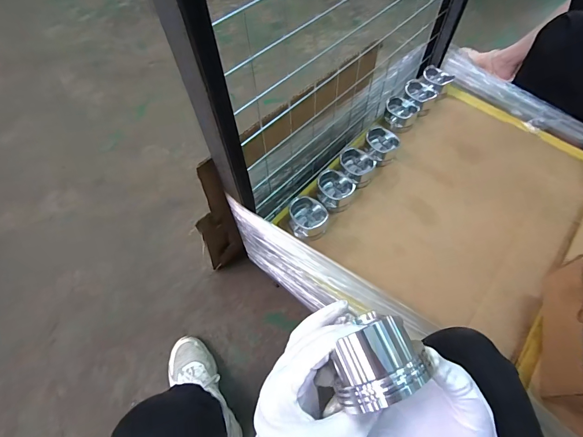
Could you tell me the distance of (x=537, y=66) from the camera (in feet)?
2.640

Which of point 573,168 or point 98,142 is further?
point 98,142

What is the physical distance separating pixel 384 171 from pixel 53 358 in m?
0.861

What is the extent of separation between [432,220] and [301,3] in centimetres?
122.6

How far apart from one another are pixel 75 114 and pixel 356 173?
104.7 cm

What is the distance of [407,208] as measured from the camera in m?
0.672

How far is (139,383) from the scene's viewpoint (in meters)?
0.787

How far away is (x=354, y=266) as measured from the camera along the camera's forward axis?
1.971 feet

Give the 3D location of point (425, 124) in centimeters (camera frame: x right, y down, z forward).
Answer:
(32.2, -22.4, 78.9)

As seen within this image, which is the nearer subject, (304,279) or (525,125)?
(304,279)

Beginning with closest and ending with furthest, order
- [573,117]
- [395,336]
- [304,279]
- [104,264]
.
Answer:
[395,336]
[304,279]
[573,117]
[104,264]

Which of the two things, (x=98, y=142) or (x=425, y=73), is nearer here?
(x=425, y=73)

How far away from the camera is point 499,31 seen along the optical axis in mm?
1434

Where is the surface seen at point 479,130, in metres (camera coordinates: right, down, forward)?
(0.443, -0.207, 0.766)

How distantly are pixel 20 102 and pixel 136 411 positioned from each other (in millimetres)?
1321

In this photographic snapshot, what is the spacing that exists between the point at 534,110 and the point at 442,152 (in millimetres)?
265

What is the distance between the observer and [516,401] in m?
0.335

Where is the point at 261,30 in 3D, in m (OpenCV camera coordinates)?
(-0.122, -0.804, 1.444)

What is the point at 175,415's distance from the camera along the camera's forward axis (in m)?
0.375

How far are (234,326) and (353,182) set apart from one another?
466mm

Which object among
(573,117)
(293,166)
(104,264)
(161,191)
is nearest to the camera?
(293,166)

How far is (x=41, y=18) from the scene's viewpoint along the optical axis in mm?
1914

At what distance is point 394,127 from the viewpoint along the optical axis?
2.578ft
